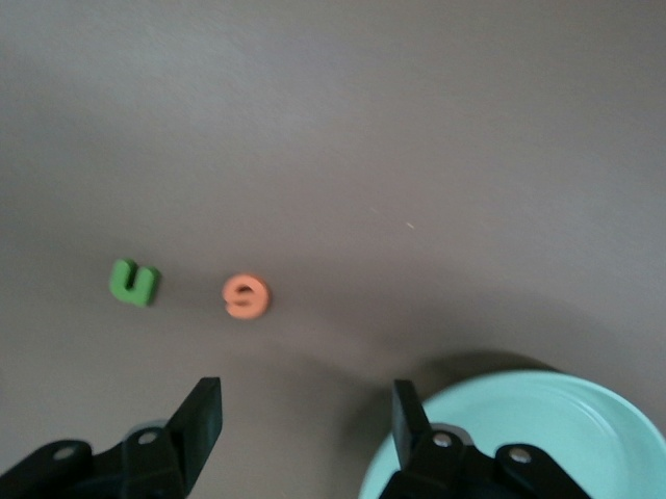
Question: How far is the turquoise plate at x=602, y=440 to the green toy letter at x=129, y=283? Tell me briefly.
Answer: Around 12.2 inches.

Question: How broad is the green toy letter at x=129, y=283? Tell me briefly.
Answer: 1.1 inches or so.

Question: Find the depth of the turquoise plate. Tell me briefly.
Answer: Estimated at 10.0 inches.

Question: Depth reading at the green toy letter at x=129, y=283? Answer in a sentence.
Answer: Its depth is about 9.5 inches.

